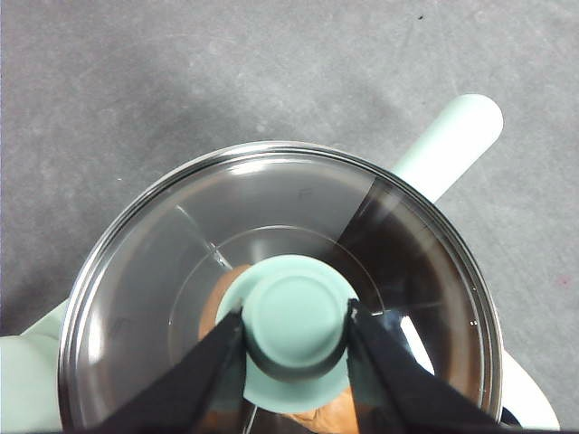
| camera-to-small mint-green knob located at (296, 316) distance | 4.3 in |
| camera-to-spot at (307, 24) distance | 14.6 in |
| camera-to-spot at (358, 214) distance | 7.0 in |
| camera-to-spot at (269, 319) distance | 4.3 in |
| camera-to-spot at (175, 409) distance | 2.9 in |
